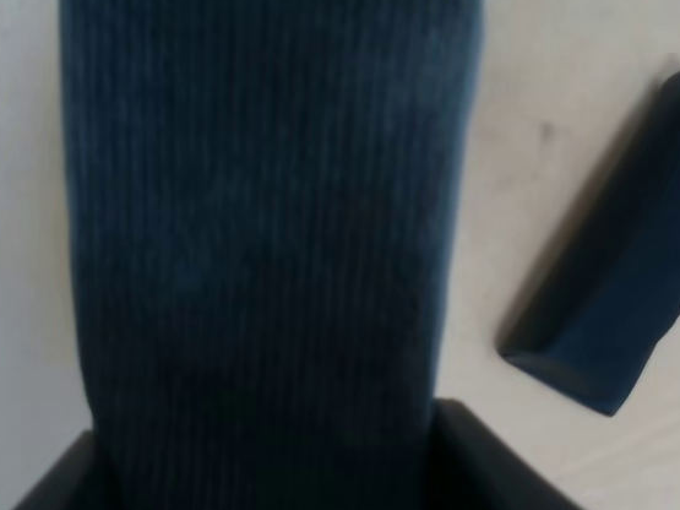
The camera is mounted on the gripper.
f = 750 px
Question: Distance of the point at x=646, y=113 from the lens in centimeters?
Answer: 40.1

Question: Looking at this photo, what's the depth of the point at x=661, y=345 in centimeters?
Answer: 39.0

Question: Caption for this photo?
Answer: A dark ribbed item held above a pale surface, with a dark angular object nearby.

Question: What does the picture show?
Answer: A large dark, ribbed item fills much of the view between dark gripper tips, and a dark elongated object lies on a pale surface to the right.

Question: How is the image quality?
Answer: The photo is rather soft and blurry, and the dark areas show little detail.

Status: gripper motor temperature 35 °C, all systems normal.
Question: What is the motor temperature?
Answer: The gripper motor temperature is 35 °C.

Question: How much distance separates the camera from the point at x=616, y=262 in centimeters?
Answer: 35.8

